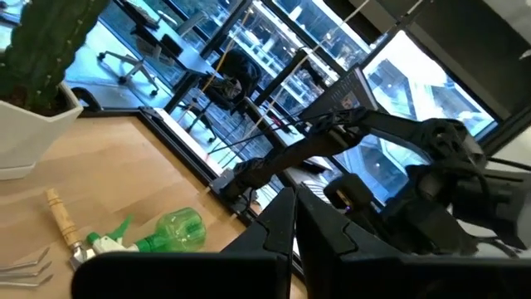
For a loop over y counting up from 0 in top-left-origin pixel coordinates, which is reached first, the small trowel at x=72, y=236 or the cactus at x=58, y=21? The cactus.
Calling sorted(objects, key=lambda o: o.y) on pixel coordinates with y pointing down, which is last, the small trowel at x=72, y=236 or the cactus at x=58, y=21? The small trowel.
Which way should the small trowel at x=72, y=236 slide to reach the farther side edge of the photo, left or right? Right.
